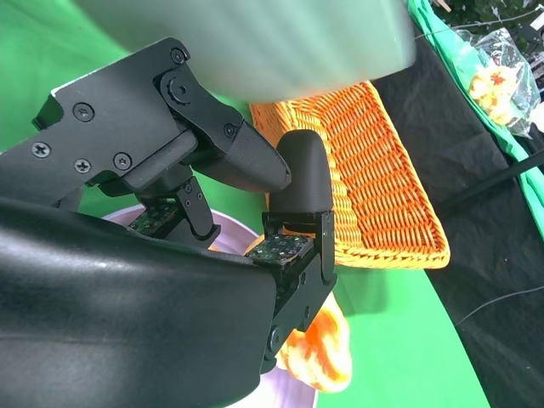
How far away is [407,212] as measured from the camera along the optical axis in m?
0.382

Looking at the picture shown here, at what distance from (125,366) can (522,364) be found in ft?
2.759

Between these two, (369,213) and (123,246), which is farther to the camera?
(369,213)

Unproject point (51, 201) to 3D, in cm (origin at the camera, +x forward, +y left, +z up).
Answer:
(7.6, 5.2, 0.0)

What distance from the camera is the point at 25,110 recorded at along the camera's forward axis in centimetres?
25.2

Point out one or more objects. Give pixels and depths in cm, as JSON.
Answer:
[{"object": "basket", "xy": [382, 179], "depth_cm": 41.1}, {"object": "plate", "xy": [286, 390], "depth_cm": 24.7}, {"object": "bread", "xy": [318, 348], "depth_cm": 20.3}, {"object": "green table", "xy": [400, 339], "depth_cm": 36.1}]

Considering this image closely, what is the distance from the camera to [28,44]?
0.285m

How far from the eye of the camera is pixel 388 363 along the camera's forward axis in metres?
0.332

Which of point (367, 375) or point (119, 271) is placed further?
point (367, 375)

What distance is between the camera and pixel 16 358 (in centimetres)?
5.5

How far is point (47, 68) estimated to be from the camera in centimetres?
28.3

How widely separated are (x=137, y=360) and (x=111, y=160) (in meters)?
0.050

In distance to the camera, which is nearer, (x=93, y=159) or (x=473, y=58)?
(x=93, y=159)

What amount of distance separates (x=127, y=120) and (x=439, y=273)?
870 millimetres

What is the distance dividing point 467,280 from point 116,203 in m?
0.777

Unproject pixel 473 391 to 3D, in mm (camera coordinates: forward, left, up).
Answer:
(392, -238, -226)

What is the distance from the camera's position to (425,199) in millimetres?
373

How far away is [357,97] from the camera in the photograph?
45.6cm
